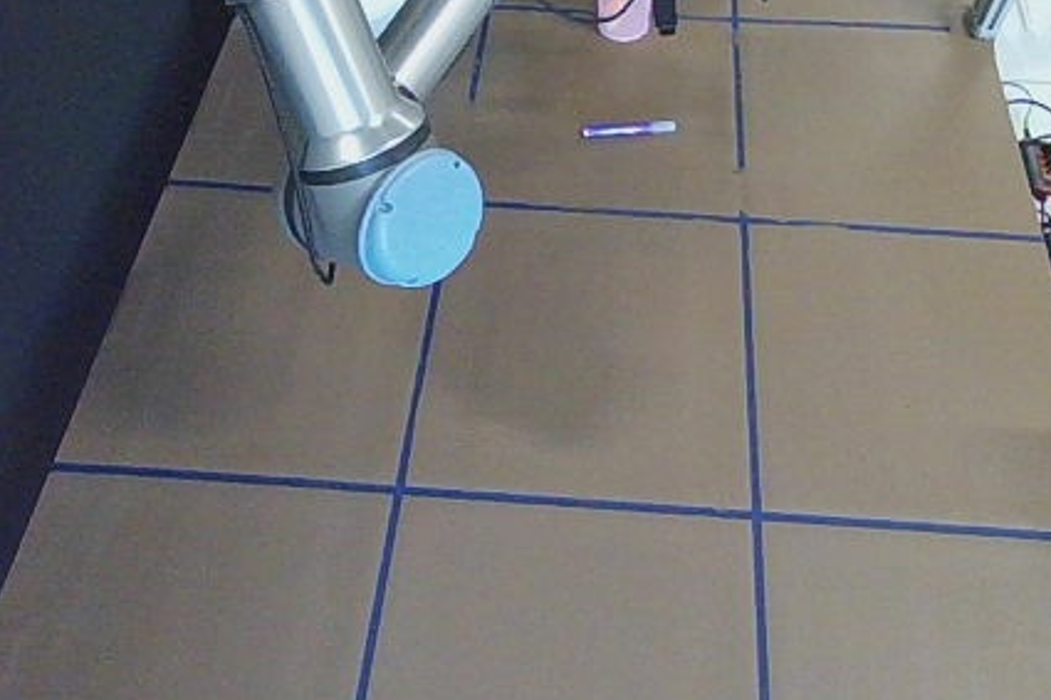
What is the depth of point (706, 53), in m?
1.422
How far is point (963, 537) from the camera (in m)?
0.992
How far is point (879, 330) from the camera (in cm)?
114.3
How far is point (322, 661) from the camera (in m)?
0.922
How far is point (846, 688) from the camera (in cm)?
90.9
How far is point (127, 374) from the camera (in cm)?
110.5
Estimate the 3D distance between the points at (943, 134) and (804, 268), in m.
0.329
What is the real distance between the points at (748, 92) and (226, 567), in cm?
94.5
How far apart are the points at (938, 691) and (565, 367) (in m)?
0.515
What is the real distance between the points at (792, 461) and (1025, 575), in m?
0.262
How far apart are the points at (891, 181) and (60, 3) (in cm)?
111.0
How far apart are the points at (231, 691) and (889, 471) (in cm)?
73.4
